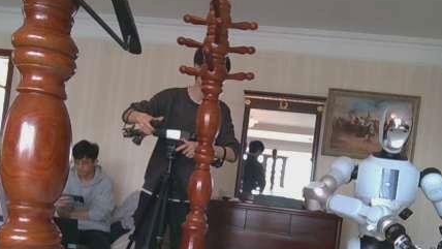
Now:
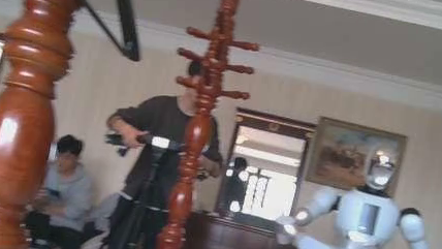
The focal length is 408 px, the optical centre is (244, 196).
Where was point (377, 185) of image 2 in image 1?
[394, 149]
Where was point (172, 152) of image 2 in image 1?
[186, 142]
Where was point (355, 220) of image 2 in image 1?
[376, 186]
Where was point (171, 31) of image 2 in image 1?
[170, 23]
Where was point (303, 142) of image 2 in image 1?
[314, 116]
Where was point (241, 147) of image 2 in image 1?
[253, 130]
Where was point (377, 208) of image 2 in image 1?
[396, 171]
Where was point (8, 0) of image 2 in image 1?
[8, 15]
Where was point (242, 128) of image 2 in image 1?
[252, 111]
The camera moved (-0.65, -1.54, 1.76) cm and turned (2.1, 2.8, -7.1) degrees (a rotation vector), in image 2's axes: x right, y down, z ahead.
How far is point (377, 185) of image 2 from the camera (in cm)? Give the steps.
Match in image 1: (394, 149)
Lens distortion: small
With the camera's turn undone = (394, 149) rotated by (-2.1, -2.8, 7.1) degrees = (375, 182)
Disparity in y = 182 - 185 = -3 px, too small to triangulate
Depth by eye ≈ 188.0 cm
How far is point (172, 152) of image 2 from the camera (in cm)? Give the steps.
Match in image 1: (186, 142)
Lens distortion: small
With the camera's turn undone = (186, 142) rotated by (-2.1, -2.8, 7.1) degrees = (172, 149)
Disparity in y = 149 - 152 = -3 px, too small to triangulate
Depth by eye ≈ 219.1 cm
